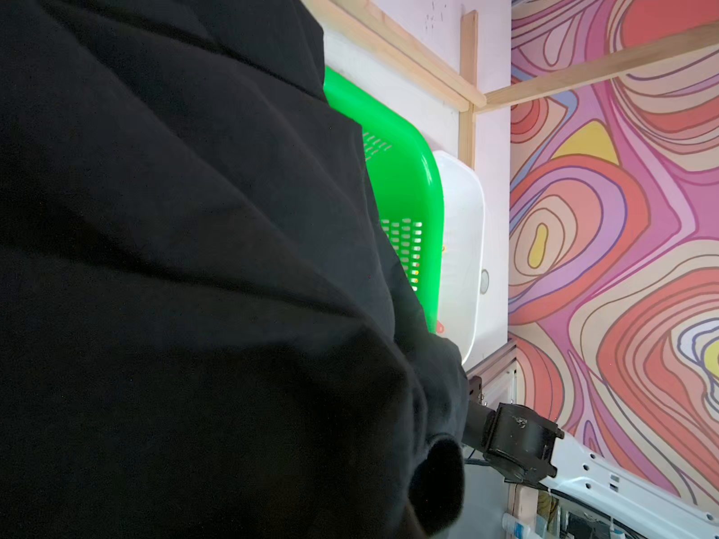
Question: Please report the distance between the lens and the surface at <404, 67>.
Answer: About 367 mm

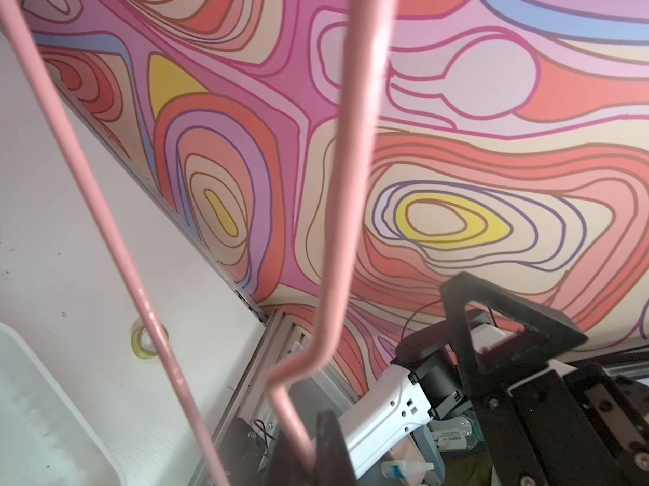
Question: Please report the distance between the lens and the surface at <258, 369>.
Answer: About 598 mm

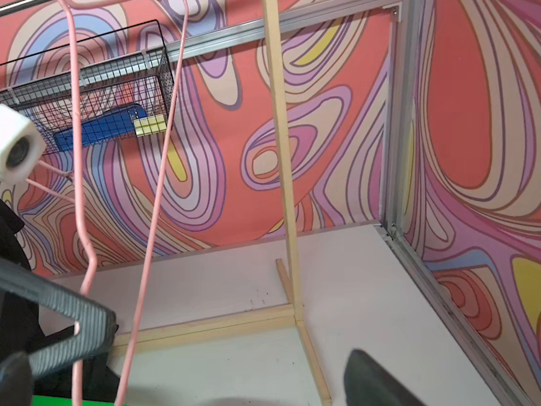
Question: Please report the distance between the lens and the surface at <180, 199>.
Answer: About 763 mm

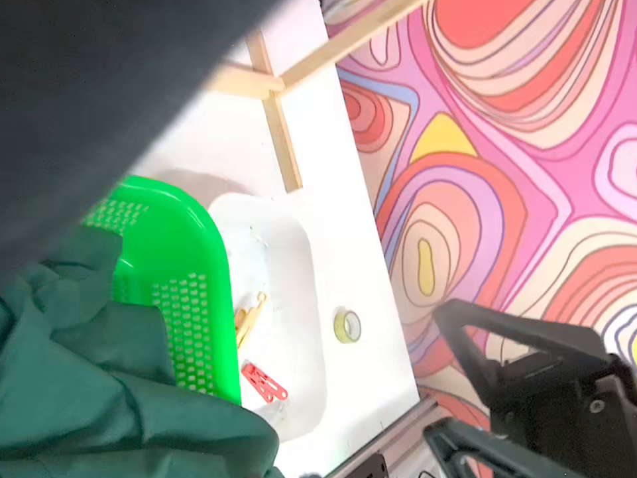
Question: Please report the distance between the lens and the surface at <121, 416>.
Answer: About 289 mm

